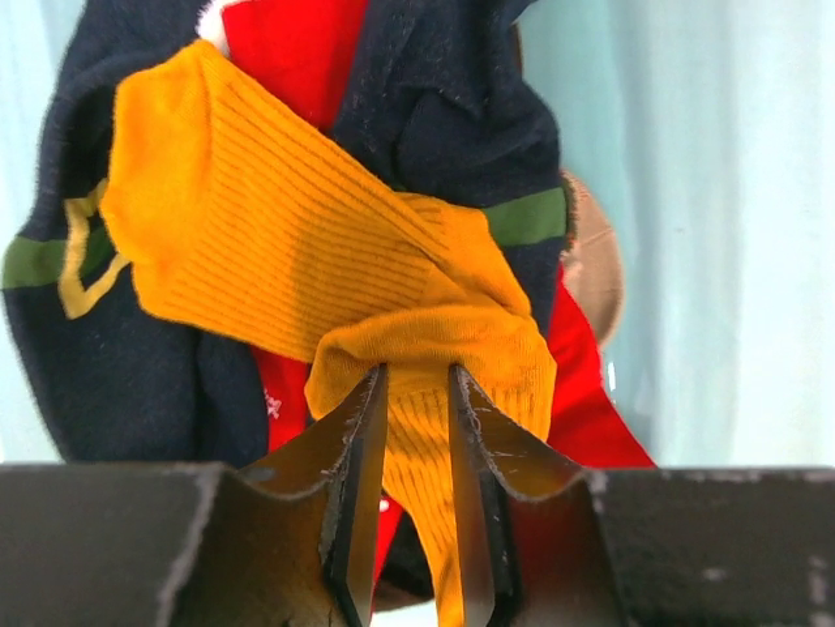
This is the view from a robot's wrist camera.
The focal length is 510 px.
Is the mustard-yellow sock less than 10 centimeters from where the fingers end? (yes/no) Yes.
